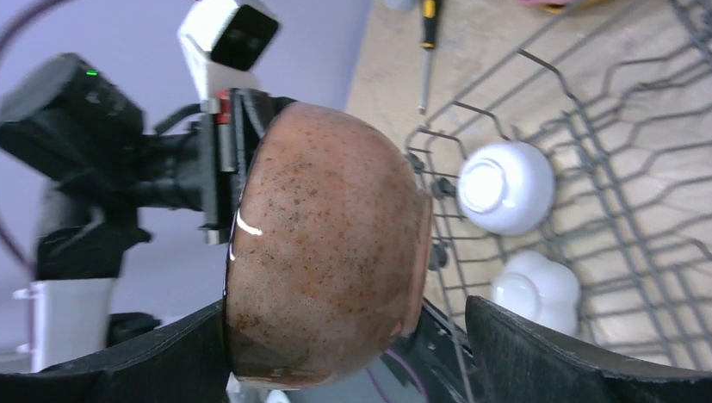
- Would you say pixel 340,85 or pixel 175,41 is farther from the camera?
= pixel 340,85
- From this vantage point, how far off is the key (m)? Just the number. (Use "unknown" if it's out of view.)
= unknown
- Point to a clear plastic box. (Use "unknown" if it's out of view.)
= unknown
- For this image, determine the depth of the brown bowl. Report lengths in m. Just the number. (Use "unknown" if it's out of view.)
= 0.120
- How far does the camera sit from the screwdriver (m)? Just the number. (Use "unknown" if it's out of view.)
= 0.561
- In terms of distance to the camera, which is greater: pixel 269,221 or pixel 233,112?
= pixel 233,112
